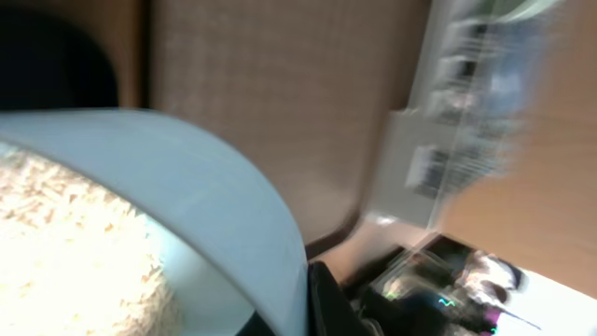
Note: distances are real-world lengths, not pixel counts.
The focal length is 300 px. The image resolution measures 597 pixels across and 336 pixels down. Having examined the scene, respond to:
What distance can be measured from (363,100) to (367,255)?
294mm

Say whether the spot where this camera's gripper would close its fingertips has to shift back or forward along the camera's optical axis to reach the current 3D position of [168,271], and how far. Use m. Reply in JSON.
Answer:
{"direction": "forward", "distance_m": 0.025}

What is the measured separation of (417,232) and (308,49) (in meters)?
0.605

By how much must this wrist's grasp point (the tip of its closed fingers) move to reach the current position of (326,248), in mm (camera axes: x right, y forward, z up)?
(33, 286, -68)

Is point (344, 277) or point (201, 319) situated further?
point (344, 277)

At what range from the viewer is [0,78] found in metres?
0.127

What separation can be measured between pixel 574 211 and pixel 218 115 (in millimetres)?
908

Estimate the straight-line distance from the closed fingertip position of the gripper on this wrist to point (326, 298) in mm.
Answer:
30

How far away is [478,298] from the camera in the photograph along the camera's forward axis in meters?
2.385

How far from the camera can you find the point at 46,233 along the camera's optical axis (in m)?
0.108

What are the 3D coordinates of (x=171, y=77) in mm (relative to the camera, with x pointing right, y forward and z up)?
(-78, 182, 54)

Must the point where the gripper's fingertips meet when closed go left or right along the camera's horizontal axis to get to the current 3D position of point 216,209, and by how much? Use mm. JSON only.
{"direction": "left", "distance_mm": 18}

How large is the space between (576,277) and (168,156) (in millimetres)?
1028

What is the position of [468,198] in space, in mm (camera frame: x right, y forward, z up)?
(495, 888, -89)

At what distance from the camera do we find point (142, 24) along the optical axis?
0.161 m

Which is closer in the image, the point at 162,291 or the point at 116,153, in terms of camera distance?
the point at 116,153

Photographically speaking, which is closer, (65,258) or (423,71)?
(65,258)

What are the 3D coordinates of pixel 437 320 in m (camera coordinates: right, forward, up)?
(0.203, 0.443, -0.225)

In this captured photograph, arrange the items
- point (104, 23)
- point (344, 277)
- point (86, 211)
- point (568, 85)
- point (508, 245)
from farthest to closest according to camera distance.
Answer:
point (508, 245) → point (568, 85) → point (344, 277) → point (104, 23) → point (86, 211)

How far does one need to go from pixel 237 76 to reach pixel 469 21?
282mm

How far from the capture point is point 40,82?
0.137 m

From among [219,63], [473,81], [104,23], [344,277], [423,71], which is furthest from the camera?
[344,277]

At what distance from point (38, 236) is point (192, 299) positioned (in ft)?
0.196

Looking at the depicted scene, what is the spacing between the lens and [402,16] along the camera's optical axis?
0.357 metres

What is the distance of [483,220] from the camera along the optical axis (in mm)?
870

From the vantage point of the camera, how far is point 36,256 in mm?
108

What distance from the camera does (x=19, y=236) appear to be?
105 millimetres
